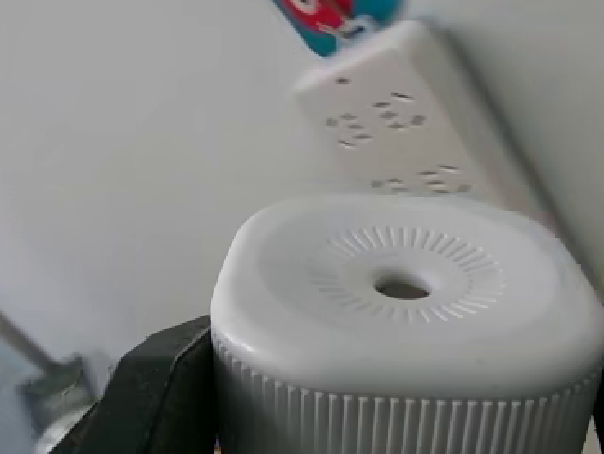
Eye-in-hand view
how far the surface at (123, 405) from the surface at (490, 412)
=> 4.2 centimeters
For this image, is the camera closer to the surface at (490, 412) or not, when compared with the surface at (154, 167)?
=> Yes
What's the depth to the surface at (79, 15)?
=> 47.1 centimeters
